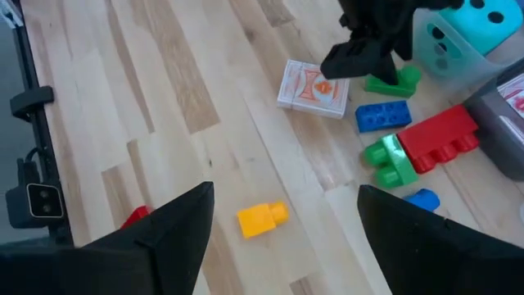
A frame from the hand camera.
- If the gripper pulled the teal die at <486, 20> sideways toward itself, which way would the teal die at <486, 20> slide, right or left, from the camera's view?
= left
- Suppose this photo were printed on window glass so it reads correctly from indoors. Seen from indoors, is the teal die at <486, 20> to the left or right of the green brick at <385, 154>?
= right
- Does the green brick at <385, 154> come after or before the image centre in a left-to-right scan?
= after
